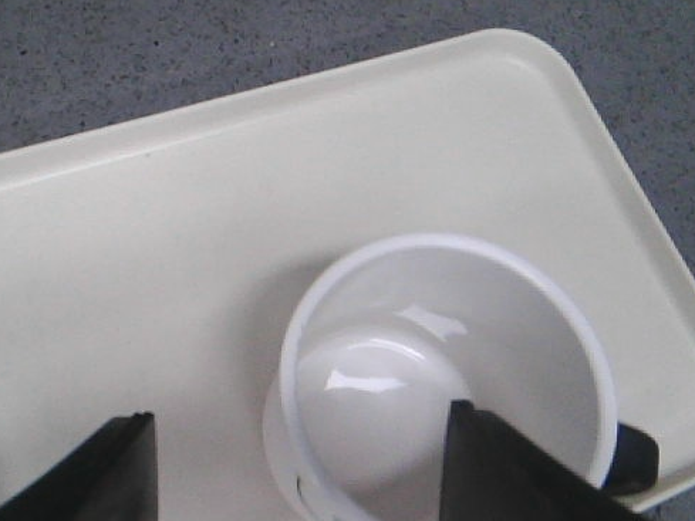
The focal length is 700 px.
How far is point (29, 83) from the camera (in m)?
0.296
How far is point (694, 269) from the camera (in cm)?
31.8
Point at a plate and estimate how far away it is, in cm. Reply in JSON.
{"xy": [101, 271], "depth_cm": 27.3}
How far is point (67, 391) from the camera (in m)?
0.257
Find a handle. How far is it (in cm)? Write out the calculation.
Pixel: (630, 459)
Edges: (626, 494), (643, 431)
Apparent size = √((643 − 626)² + (494 − 431)²) = 65 px
Actual size ≈ 2.6 cm
Depth = focal length × actual size / apparent size = 700 × 2.6 / 65 = 28.0 cm
